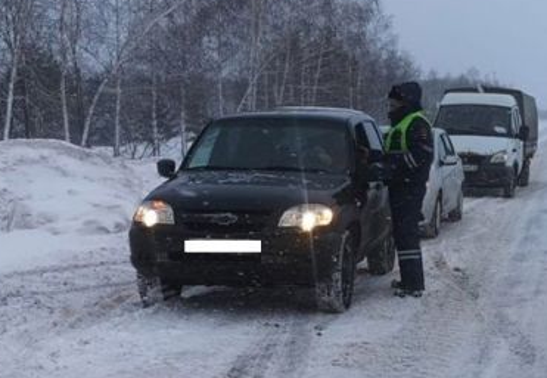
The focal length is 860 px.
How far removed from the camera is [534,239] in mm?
11722

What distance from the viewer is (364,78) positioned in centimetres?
5948

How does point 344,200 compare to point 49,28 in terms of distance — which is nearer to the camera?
point 344,200

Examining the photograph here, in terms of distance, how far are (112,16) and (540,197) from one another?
15910 mm

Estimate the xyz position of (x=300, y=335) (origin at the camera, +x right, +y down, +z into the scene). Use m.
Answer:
(0.19, 1.06, 6.34)

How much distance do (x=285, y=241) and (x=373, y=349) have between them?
1.09m

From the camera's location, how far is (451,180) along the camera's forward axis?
1323 cm

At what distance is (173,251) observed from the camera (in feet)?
22.1

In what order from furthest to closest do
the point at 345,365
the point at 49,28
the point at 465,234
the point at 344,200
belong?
the point at 49,28, the point at 465,234, the point at 344,200, the point at 345,365

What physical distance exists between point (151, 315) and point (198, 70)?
2880 centimetres

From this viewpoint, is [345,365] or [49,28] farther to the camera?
[49,28]

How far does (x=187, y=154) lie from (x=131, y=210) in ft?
13.5

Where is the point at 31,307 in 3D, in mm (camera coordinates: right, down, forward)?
(-1966, 961, 7089)

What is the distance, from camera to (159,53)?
32.1 m

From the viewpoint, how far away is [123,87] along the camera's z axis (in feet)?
107

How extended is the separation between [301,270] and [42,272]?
326 cm

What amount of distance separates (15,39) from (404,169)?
20437mm

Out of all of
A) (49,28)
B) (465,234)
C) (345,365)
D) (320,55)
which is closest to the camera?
(345,365)

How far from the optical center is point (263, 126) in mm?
8244

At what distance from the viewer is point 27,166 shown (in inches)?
487

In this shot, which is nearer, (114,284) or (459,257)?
(114,284)

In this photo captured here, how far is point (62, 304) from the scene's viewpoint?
23.7 ft

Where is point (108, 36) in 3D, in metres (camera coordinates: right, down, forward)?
(-5.51, -5.09, 28.52)
